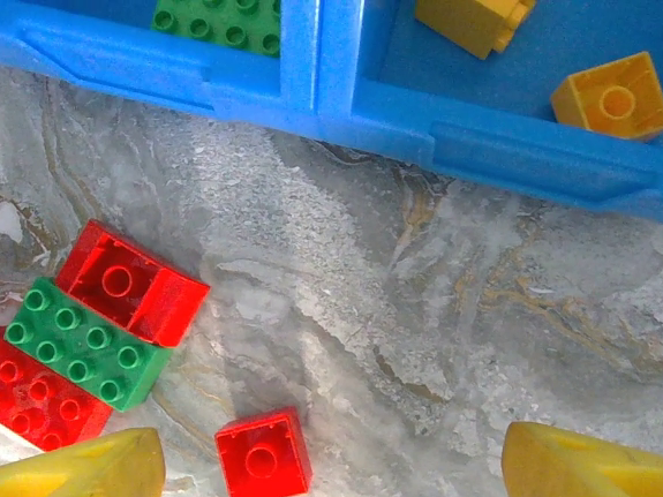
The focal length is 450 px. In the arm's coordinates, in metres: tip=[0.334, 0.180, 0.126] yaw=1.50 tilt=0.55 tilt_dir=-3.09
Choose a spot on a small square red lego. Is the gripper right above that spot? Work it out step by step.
Small square red lego: pixel (264, 461)
Spot straight below the gripper: (351, 381)
Gap right in the picture ≈ -0.035 m
Gap up in the picture ≈ -0.030 m
Picture right, in the arm's axes = (cos(yaw), sin(yaw)) = (cos(1.50), sin(1.50)) = (0.071, 0.997)
Picture up, in the arm's axes = (-sin(yaw), cos(yaw)) = (-0.997, 0.071)
Move = gap right × picture right + gap up × picture up = -0.035 × (0.071, 0.997) + (-0.030) × (-0.997, 0.071) = (0.027, -0.037) m
Target = tip + move = (0.334, 0.180) + (0.027, -0.037) = (0.361, 0.143) m
Distance to move = √(0.027² + (-0.037)²) = 0.046 m
Lined up (within 0.02 m)? 0.046 ≥ 0.02, so no
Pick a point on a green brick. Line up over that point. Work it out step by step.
Green brick: pixel (115, 366)
Spot straight below the gripper: (351, 381)
Gap right in the picture ≈ -0.098 m
Gap up in the picture ≈ 0.010 m
Picture right, in the arm's axes = (cos(yaw), sin(yaw)) = (cos(1.50), sin(1.50)) = (0.071, 0.997)
Picture up, in the arm's axes = (-sin(yaw), cos(yaw)) = (-0.997, 0.071)
Move = gap right × picture right + gap up × picture up = -0.098 × (0.071, 0.997) + 0.010 × (-0.997, 0.071) = (-0.017, -0.097) m
Target = tip + move = (0.334, 0.180) + (-0.017, -0.097) = (0.317, 0.083) m
Distance to move = √((-0.017)² + (-0.097)²) = 0.098 m
Lined up already (within 0.02 m)? 0.098 ≥ 0.02, so no
